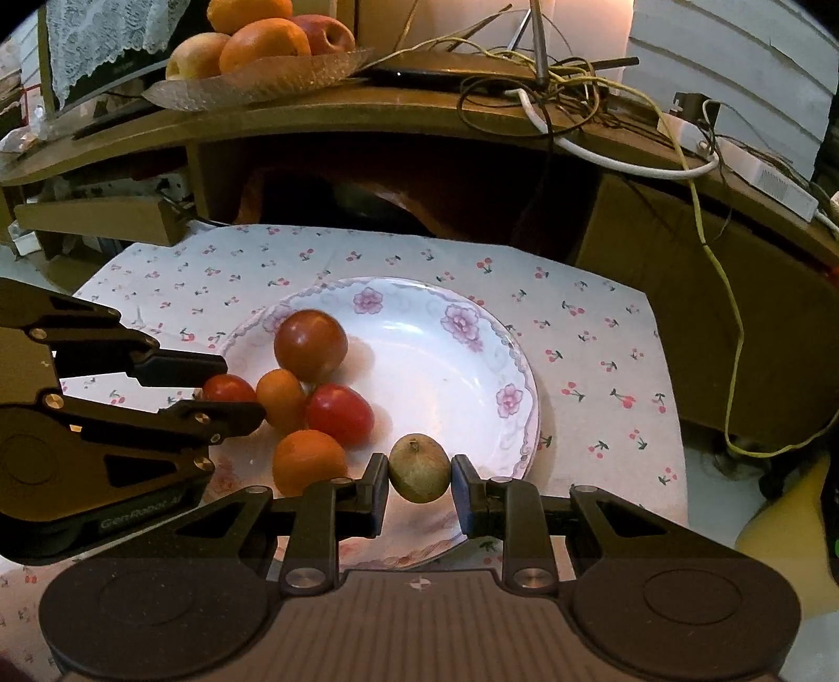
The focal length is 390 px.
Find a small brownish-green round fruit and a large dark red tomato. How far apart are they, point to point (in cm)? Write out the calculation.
Small brownish-green round fruit: at (418, 468), depth ≈ 13.2 cm
Large dark red tomato: at (310, 345), depth ≈ 19.9 cm
Offset in the image plane ≈ 7.4 cm
Depth offset = 19.9 - 13.2 = 6.7 cm
Total distance = sqrt(offset in the image plane^2 + depth offset^2) = sqrt(7.4^2 + 6.7^2) = 10.0 cm
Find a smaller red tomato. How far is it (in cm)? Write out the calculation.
Location: (339, 413)
Edges: (310, 397), (371, 431)
Apparent span = sqrt((371 - 310)^2 + (431 - 397)^2) = 70 px
Real span ≈ 3.5 cm
Distance from the camera = focal length * real span / apparent span = 390 * 3.5 / 70 = 19.5 cm
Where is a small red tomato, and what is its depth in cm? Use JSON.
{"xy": [229, 389], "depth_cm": 17.0}
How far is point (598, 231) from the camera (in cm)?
29.0
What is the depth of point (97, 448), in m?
0.081
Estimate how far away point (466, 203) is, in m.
0.367
